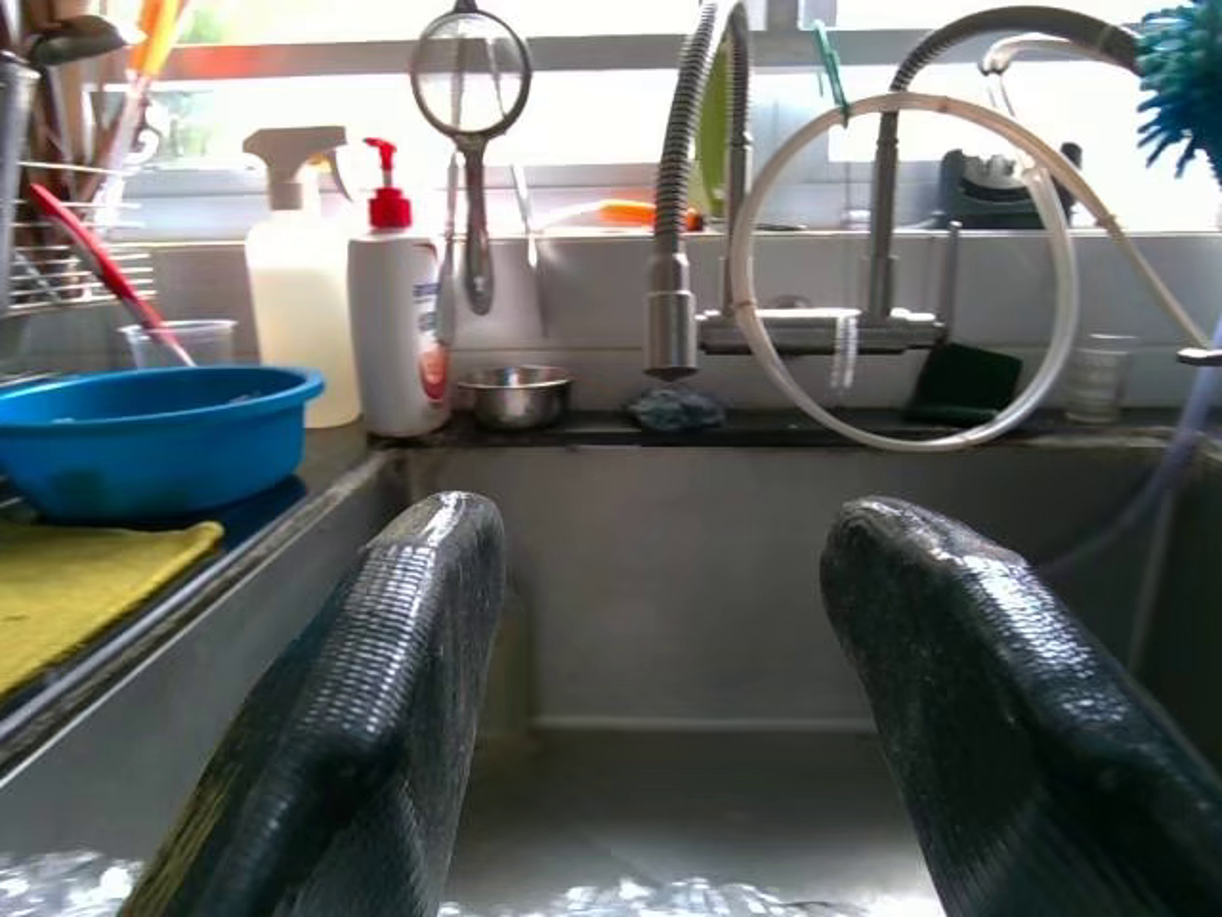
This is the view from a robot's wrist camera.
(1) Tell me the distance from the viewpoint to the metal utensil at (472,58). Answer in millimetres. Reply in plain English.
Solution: The z-distance from the camera to the metal utensil at (472,58) is 538 mm.
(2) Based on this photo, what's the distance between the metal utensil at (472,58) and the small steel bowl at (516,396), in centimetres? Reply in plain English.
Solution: distance from the metal utensil at (472,58) to the small steel bowl at (516,396) is roughly 24.5 cm
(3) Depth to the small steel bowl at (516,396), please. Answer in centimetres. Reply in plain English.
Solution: The small steel bowl at (516,396) lies at roughly 52.8 cm from the camera.
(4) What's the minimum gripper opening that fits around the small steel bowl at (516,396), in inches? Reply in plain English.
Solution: The small steel bowl at (516,396) measures 2.6 in across.
